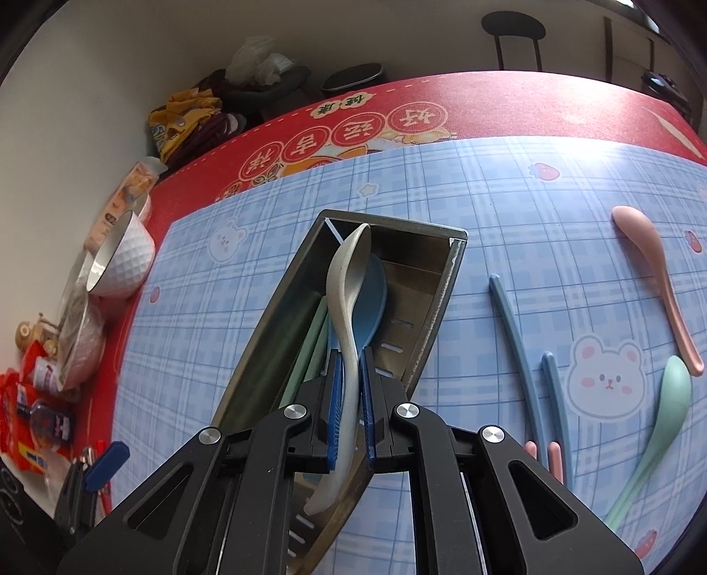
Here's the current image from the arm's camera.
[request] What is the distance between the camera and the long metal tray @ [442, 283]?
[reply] 12.5cm.
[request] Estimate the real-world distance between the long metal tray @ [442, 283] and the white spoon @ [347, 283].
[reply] 4.5cm.
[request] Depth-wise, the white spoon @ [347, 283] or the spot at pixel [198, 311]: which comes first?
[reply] The white spoon @ [347, 283].
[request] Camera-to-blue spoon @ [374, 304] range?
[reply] 16.3cm.
